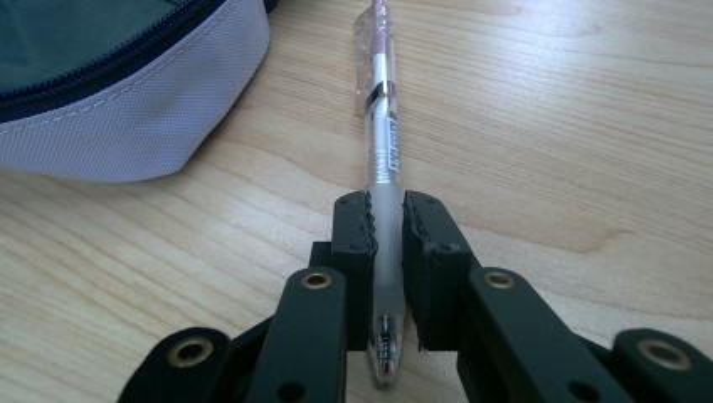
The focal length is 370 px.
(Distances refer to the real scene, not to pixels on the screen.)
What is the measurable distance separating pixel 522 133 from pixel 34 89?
0.15 meters

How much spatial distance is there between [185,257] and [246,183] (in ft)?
0.10

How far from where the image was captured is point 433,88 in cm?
14.4

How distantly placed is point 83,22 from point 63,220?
0.298 ft

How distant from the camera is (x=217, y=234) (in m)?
0.12

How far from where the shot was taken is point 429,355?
90 millimetres

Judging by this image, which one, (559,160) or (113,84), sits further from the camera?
(559,160)

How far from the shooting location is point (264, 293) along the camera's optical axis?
4.30 inches

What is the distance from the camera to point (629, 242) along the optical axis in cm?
11.3

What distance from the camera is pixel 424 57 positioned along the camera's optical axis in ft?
0.50

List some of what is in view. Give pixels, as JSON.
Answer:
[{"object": "clear pen", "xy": [380, 126]}]

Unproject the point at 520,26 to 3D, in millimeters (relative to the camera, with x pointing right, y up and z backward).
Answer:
(72, 77, -160)

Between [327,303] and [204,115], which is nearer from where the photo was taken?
[327,303]

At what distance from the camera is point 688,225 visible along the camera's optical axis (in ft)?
0.38

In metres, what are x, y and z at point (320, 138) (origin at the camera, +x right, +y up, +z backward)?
(-0.013, 0.023, -0.134)

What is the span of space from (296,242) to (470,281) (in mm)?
61

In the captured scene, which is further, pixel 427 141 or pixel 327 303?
pixel 427 141

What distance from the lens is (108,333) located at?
10.5 cm
